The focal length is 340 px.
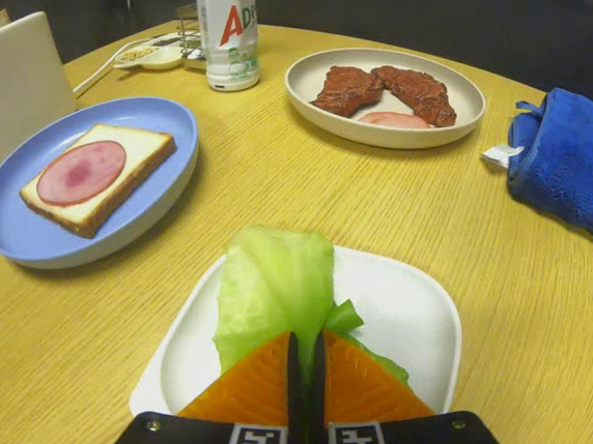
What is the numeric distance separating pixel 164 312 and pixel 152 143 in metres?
0.17

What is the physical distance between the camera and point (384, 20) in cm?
49.6

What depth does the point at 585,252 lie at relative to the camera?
0.21m

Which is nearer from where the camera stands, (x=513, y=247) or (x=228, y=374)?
(x=228, y=374)

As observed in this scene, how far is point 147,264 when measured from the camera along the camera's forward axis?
0.22m

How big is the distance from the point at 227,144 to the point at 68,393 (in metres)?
0.27

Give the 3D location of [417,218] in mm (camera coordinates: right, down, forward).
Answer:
(90, -2, 243)

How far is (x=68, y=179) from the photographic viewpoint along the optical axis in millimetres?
243

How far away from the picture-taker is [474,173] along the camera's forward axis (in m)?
0.28

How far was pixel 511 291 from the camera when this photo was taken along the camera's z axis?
0.649ft

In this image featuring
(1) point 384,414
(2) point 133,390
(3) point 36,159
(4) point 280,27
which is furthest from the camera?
(4) point 280,27

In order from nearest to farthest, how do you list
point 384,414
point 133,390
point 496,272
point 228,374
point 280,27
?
point 384,414
point 228,374
point 133,390
point 496,272
point 280,27

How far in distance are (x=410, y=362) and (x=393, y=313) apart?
36mm

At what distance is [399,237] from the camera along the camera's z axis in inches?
9.15

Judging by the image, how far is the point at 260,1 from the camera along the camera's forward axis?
1.866 ft

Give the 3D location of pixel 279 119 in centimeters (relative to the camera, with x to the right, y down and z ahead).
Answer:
(-1.8, -12.1, 33.5)

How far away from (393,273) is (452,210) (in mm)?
90

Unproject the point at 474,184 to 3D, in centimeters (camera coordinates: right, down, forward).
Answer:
(15.5, -3.6, 26.6)

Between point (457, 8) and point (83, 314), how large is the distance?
26.87 inches

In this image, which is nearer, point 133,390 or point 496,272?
point 133,390

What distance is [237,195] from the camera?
10.35 inches

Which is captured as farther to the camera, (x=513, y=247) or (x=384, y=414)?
(x=513, y=247)

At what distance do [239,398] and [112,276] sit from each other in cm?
16.5
